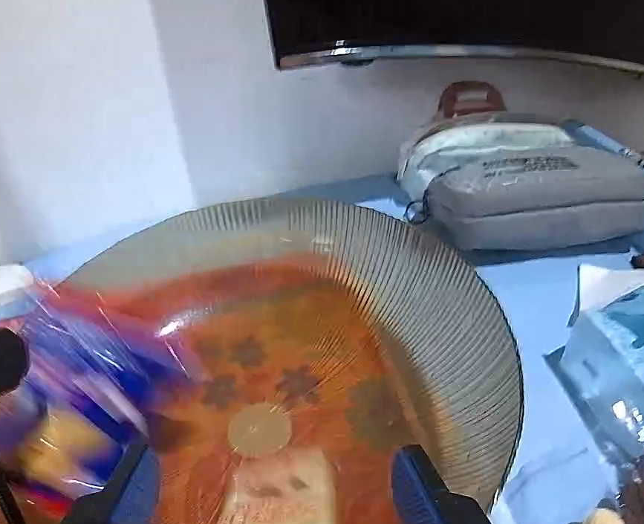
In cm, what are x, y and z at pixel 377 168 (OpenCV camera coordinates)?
(6.1, -10.3, 49.1)

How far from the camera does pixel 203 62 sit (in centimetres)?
38.4

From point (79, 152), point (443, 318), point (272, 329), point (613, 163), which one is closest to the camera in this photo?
point (443, 318)

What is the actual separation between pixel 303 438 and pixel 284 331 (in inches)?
3.22

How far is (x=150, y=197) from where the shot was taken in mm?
447

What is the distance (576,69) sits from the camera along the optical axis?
44.5 centimetres

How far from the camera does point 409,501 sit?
96 mm

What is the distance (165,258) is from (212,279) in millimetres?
36

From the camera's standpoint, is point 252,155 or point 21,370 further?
point 252,155

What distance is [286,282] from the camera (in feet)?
1.04

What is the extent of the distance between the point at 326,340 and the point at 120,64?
308mm

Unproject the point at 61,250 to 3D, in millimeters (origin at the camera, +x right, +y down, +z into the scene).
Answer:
(-281, -21, 441)

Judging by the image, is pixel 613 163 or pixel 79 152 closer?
pixel 613 163

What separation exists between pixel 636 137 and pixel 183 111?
58.6cm

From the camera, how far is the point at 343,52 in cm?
31.5

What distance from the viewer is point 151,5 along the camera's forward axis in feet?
1.12

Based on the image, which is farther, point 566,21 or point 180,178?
point 180,178

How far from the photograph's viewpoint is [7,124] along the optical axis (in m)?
0.36

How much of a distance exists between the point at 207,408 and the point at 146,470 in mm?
162

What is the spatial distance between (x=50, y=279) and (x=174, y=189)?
15.6 centimetres

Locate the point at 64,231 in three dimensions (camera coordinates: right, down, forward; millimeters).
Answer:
(-275, -41, 437)

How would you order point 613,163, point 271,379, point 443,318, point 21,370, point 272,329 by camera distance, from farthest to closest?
point 613,163 > point 272,329 > point 271,379 > point 443,318 > point 21,370

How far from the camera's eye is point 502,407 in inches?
6.82
